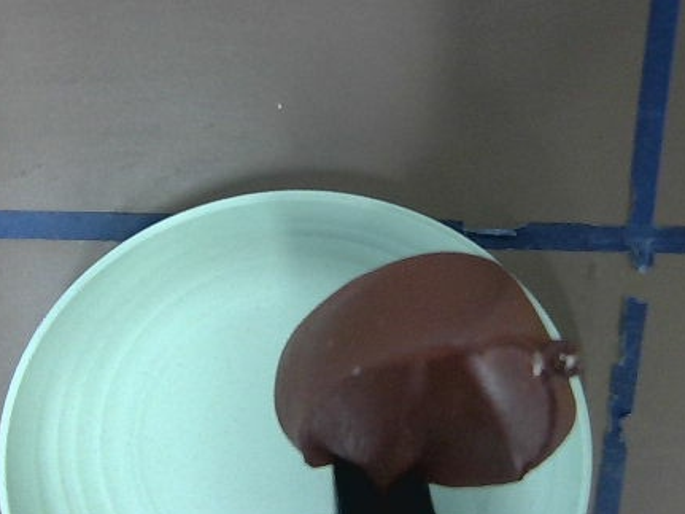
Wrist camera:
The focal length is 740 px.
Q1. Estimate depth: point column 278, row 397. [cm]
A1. Approx. 16.1 cm.

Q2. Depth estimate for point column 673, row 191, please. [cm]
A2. Approx. 26.1 cm.

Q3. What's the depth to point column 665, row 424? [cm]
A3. Approx. 28.2 cm.

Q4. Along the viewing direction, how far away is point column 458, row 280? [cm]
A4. Approx. 14.3 cm.

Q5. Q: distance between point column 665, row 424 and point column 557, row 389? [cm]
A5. Approx. 17.7 cm.

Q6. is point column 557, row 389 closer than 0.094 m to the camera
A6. Nope.

